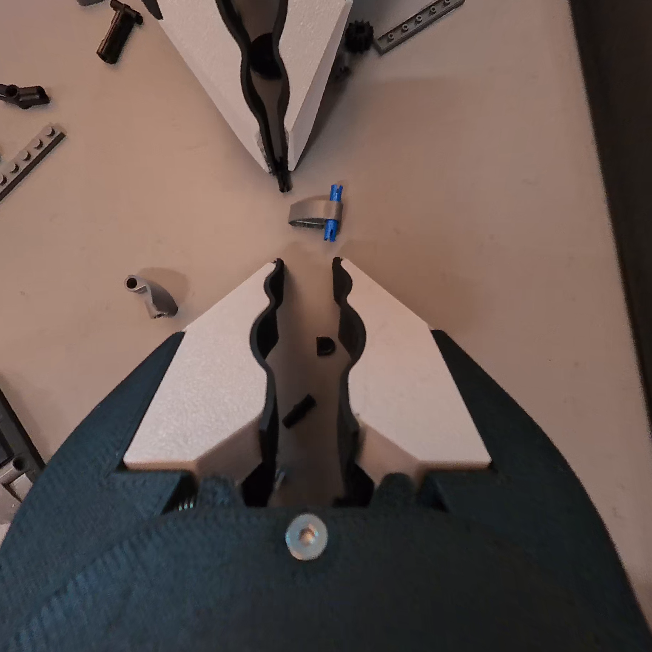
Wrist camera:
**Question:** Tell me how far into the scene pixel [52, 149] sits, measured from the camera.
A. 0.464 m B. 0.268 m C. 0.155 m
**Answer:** C

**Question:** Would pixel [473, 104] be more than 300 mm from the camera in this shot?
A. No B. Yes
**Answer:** A

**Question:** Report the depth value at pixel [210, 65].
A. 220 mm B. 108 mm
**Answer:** B

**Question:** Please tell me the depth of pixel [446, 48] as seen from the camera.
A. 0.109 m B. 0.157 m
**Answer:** B

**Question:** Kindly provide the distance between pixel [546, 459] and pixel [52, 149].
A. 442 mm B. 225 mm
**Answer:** B

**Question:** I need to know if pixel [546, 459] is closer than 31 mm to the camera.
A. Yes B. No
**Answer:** B

